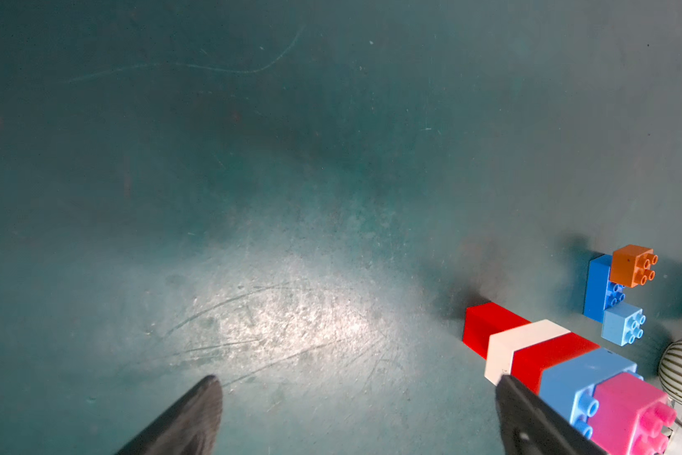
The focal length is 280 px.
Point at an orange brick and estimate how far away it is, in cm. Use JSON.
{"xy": [634, 261], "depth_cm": 26.5}
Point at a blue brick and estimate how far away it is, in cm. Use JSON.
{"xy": [623, 319], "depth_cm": 28.2}
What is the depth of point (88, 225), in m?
0.12
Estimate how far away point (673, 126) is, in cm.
31.4
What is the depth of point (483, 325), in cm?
22.3
